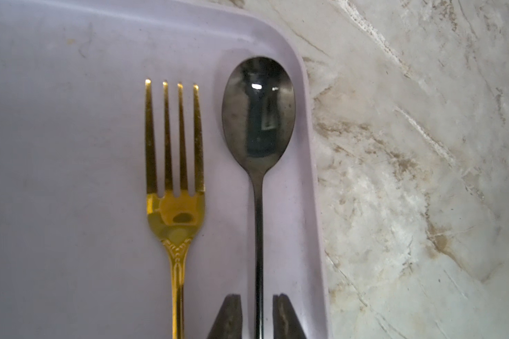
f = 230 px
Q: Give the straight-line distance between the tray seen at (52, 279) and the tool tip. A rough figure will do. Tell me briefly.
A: It's 8cm.
